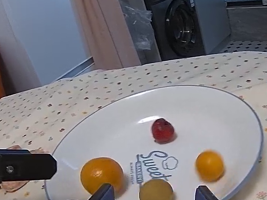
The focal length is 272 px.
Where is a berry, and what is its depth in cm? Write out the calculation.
Location: (163, 130)
Edge pixels: (157, 119), (168, 143)
Span in the image = √((168 - 157)² + (143 - 119)²) = 26 px
Actual span ≈ 2.8 cm
Distance = focal length × actual span / span in the image = 272 × 2.8 / 26 = 29.3 cm
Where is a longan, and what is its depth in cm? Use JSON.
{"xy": [156, 195], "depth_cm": 21.0}
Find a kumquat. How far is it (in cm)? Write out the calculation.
Location: (209, 165)
Edge pixels: (204, 151), (215, 182)
Span in the image = √((215 - 204)² + (182 - 151)²) = 33 px
Actual span ≈ 2.8 cm
Distance = focal length × actual span / span in the image = 272 × 2.8 / 33 = 23.1 cm
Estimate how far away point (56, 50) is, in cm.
114.9
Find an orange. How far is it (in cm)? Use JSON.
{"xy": [102, 174], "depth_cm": 23.4}
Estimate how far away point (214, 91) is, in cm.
29.6
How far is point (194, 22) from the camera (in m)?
2.041
